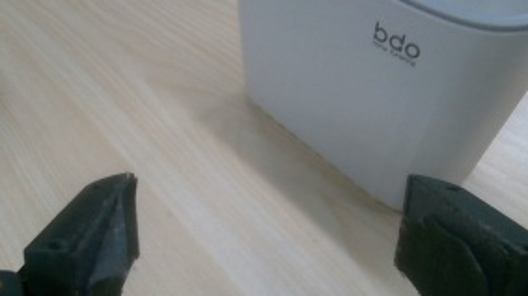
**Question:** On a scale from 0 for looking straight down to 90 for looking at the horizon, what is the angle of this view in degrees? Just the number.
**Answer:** 41

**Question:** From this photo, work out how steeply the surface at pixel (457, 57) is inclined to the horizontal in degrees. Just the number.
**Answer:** 86

